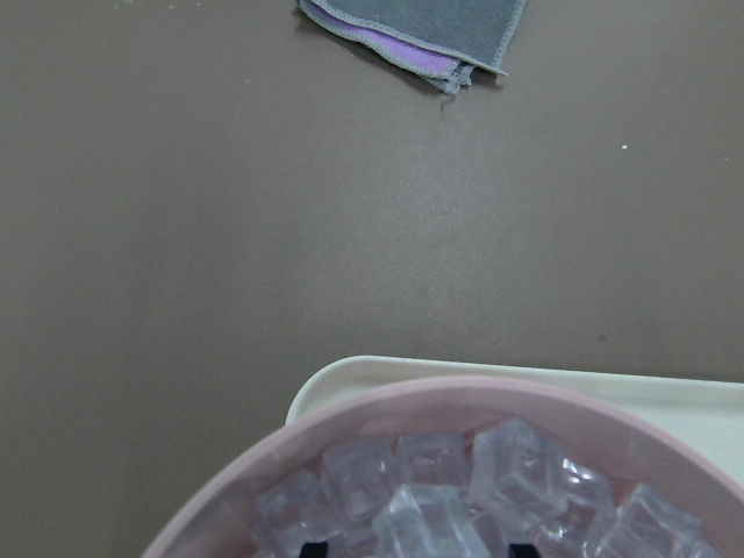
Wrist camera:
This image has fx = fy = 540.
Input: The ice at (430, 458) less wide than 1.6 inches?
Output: yes
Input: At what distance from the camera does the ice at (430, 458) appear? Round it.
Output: 7 inches
